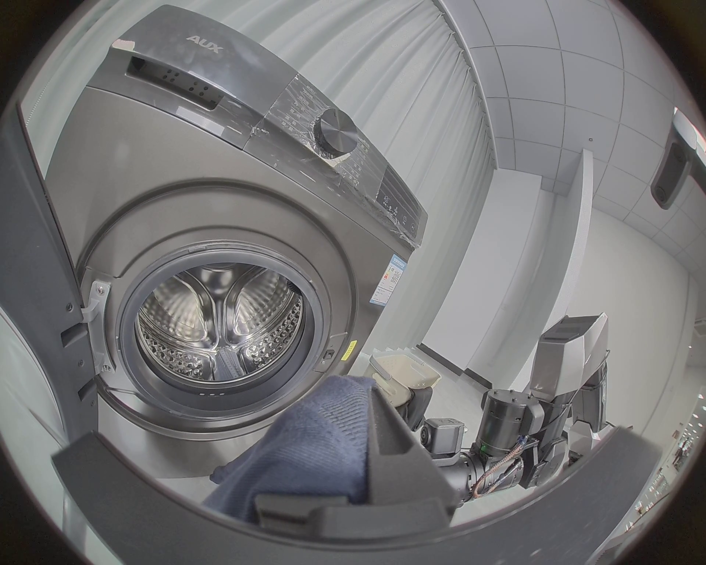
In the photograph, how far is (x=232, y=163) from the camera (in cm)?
16.1

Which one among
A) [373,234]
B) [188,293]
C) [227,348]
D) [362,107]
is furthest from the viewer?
[362,107]

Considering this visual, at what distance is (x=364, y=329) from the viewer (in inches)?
17.09

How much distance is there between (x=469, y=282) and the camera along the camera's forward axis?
2295 millimetres

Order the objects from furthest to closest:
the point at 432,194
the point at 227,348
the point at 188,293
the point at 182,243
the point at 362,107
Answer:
the point at 432,194 > the point at 362,107 > the point at 227,348 > the point at 188,293 > the point at 182,243

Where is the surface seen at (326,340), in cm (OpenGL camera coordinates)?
(-5.4, -12.0, -37.7)

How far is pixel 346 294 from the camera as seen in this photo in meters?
0.360

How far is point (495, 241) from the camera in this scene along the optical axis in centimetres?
218.9

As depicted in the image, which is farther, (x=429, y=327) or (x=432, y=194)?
(x=429, y=327)

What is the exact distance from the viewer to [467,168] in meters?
1.686

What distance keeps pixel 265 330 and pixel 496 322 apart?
2.659 m

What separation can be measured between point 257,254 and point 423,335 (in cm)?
259.5

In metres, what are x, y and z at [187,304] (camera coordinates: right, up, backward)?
(-0.456, -0.063, -0.422)

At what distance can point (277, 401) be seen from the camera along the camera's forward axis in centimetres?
34.7

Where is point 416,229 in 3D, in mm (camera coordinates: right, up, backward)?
(141, 114, -403)

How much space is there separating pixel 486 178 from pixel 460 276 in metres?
1.506

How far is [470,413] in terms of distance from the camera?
4.164 ft

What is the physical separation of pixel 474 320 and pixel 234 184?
2.695 m

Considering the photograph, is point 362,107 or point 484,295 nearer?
point 362,107

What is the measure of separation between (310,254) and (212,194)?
15.5 centimetres

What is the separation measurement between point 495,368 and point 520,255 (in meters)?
1.513

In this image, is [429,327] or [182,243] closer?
[182,243]

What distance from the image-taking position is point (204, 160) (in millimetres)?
142
